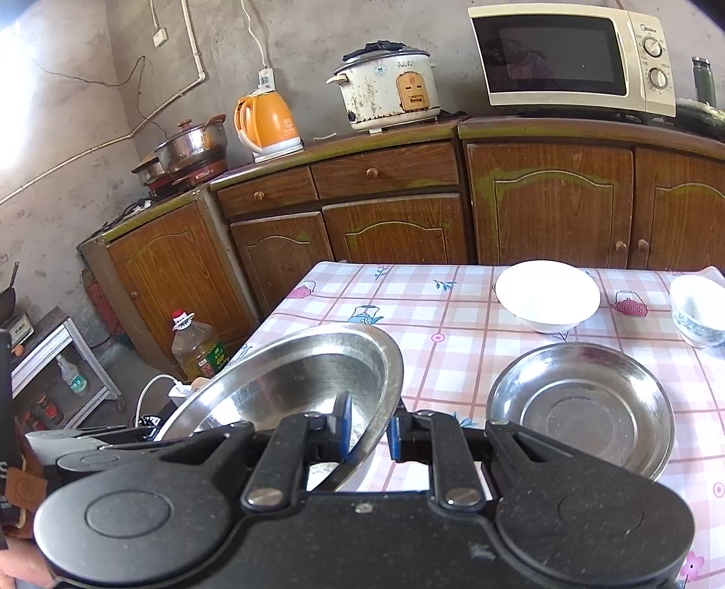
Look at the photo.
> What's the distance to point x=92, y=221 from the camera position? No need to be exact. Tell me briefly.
About 145 centimeters from the camera.
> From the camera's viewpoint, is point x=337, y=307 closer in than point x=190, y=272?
yes
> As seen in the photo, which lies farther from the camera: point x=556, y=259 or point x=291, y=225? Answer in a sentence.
My answer is point x=291, y=225.
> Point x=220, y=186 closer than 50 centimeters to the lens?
no
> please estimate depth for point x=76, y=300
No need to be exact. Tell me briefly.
Roughly 139 centimeters.
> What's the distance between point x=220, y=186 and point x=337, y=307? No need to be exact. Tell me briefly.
Around 65 centimeters.
